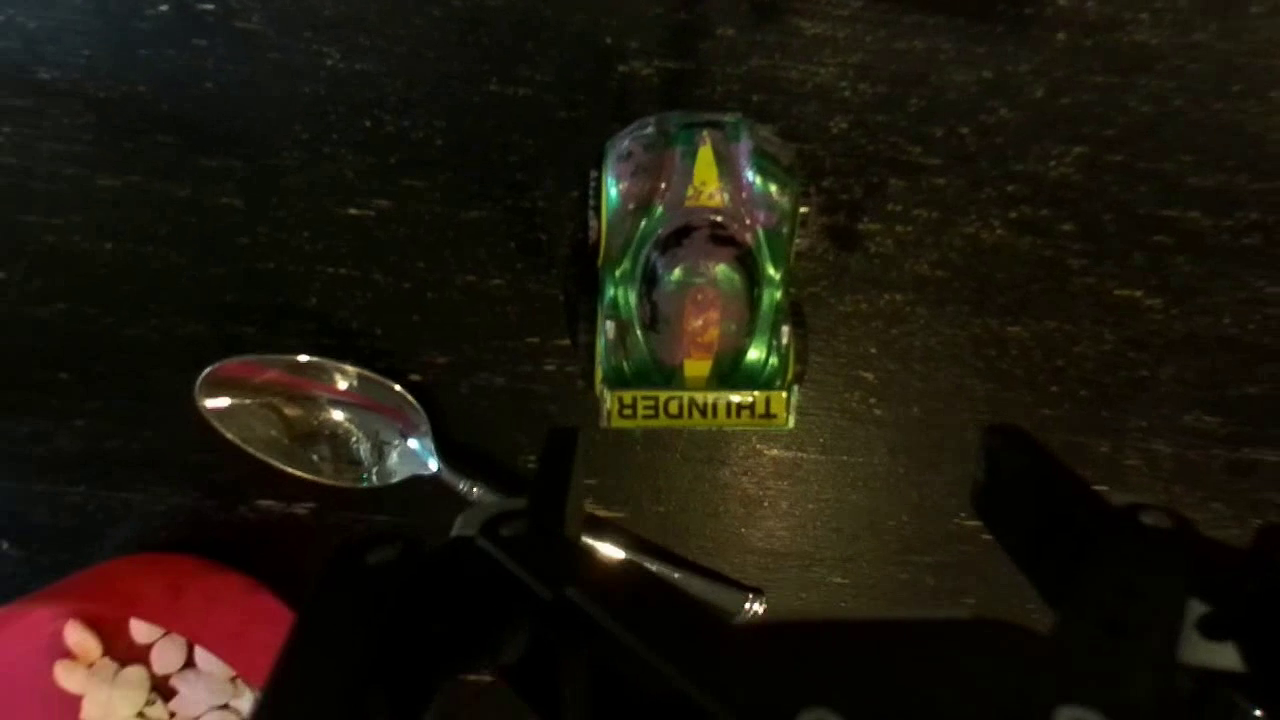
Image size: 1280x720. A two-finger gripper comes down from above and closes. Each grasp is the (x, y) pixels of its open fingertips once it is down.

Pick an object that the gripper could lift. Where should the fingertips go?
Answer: [[346, 503], [405, 336]]

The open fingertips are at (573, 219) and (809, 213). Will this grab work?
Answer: Yes

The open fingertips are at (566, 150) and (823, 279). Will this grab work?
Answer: Yes

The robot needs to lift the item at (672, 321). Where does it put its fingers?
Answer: [[561, 260], [819, 261]]

